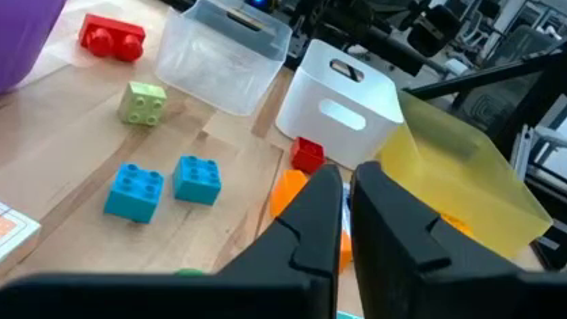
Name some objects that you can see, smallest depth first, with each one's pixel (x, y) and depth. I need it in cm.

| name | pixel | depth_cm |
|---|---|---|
| blue toy block | [134, 193] | 29.4 |
| blue toy block | [196, 179] | 33.9 |
| green toy block | [143, 103] | 39.0 |
| red toy block | [307, 156] | 46.1 |
| red toy block | [102, 35] | 46.6 |
| white plastic bin | [334, 99] | 49.3 |
| yellow plastic bin | [448, 163] | 69.8 |

